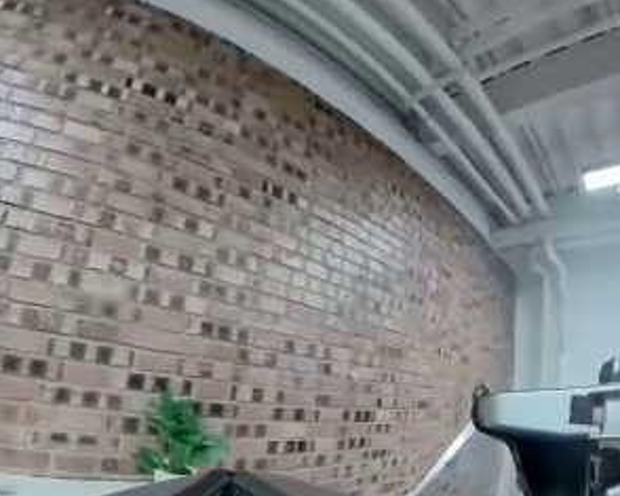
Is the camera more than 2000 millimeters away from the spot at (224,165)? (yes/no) no
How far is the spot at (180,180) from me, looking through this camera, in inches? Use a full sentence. From the viewpoint of this photo, the spot at (180,180) is 36.9 inches away.
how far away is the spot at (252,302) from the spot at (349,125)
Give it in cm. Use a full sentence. The distance from the spot at (349,125) to the spot at (252,302) is 106.7 centimeters.
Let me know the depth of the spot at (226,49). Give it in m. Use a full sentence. The estimated depth of the spot at (226,49) from the camera is 1.218 meters.
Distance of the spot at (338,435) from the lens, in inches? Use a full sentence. Looking through the camera, the spot at (338,435) is about 45.1 inches away.
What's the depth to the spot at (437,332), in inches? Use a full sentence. The distance from the camera to the spot at (437,332) is 71.7 inches.
